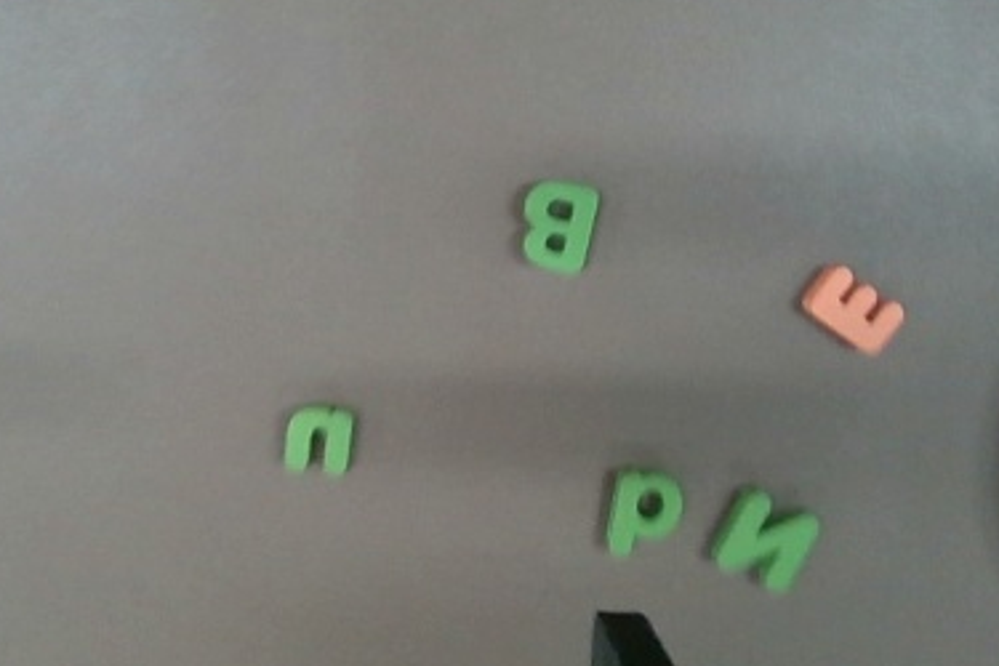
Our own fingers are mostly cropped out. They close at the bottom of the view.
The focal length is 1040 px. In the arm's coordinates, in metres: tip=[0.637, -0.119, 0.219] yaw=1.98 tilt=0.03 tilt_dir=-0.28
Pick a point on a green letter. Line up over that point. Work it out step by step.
Green letter: at (752, 544)
Where the gripper would land: (340, 368)
Gap right in the picture: about 0.154 m
Gap up in the picture: about -0.070 m
Picture right, in the arm's axes = (cos(yaw), sin(yaw)) = (cos(1.98), sin(1.98)) = (-0.398, 0.917)
Picture up, in the arm's axes = (-sin(yaw), cos(yaw)) = (-0.917, -0.398)
Move = gap right * picture right + gap up * picture up = 0.154 * (-0.398, 0.917) + (-0.070) * (-0.917, -0.398) = (0.003, 0.169) m
Goal = tip + move = (0.637, -0.119) + (0.003, 0.169) = (0.640, 0.050) m
Length of the move = sqrt(0.003^2 + 0.169^2) = 0.169 m
Lined up already (within 0.02 m)? 0.169 >= 0.02, so no
